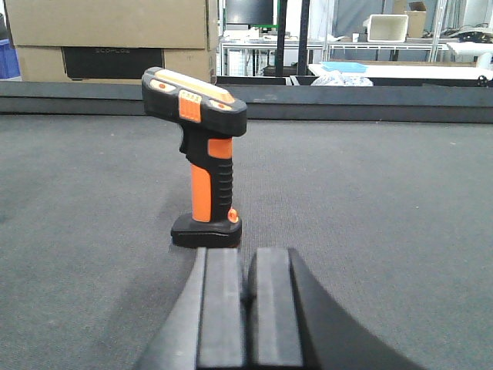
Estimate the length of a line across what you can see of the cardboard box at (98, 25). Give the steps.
Actual size: about 49.4 cm
Edge pixels: (10, 25), (216, 25)
Size in the image = 216 - 10 = 206 px
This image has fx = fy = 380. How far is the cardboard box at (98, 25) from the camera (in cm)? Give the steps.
Depth = focal length * actual size / size in the image = 380 * 49.4 / 206 = 91.1 cm
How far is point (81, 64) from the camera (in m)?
0.966
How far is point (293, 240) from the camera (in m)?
0.439
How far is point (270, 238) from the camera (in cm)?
44.0
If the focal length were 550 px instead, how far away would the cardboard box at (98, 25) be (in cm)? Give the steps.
Depth = focal length * actual size / size in the image = 550 * 49.4 / 206 = 131.9 cm
